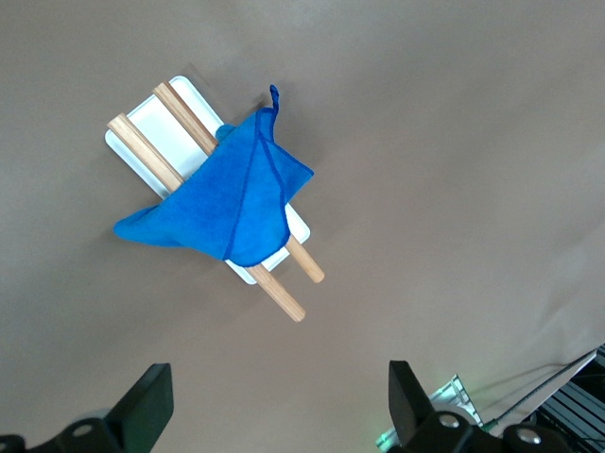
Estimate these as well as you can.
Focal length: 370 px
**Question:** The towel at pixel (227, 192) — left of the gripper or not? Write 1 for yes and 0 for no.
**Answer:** 1

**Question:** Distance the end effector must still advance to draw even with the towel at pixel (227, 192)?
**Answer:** 13.4 centimetres

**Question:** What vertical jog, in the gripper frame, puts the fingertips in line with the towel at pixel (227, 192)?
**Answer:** up: 8.1 centimetres

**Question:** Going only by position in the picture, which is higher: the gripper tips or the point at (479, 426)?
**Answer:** the gripper tips

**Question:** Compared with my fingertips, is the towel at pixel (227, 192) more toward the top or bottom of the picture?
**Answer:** top

